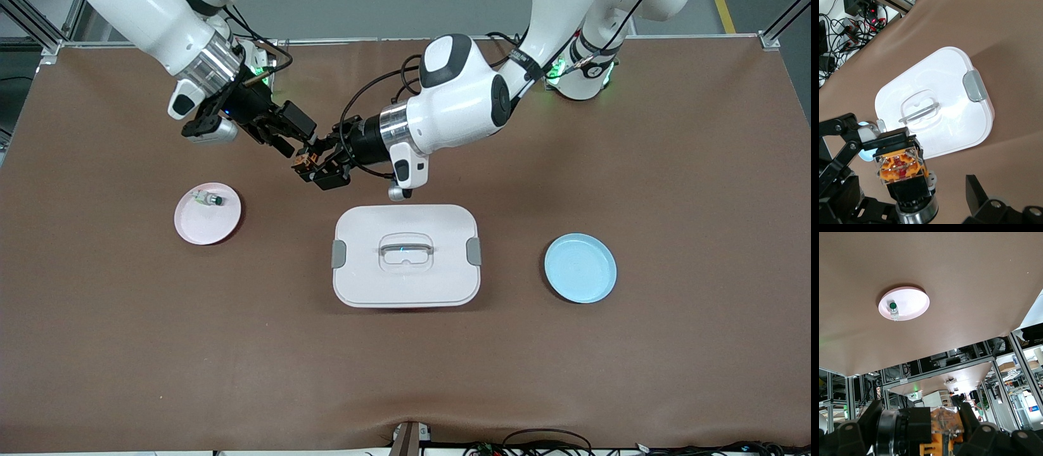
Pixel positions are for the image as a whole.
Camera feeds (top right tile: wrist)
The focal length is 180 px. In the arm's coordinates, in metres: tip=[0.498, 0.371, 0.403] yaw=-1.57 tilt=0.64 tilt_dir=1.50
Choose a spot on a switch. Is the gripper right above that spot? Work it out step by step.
Switch: pixel (901, 164)
Going straight down, the gripper lands at: (922, 173)
Offset right in the picture ≈ -0.016 m
Offset up in the picture ≈ 0.009 m
Picture right, in the arm's axes = (cos(yaw), sin(yaw)) = (cos(-1.57), sin(-1.57)) = (0.001, -1.000)
Picture up, in the arm's axes = (-sin(yaw), cos(yaw)) = (1.000, 0.001)
Move = offset right × picture right + offset up × picture up = -0.016 × (0.001, -1.000) + 0.009 × (1.000, 0.001) = (0.009, 0.016) m
Target = tip + move = (0.498, 0.371) + (0.009, 0.016) = (0.507, 0.387) m
Distance to move = √(0.009² + 0.016²) = 0.018 m
Lined up (within 0.02 m)? 0.018 < 0.02, so yes
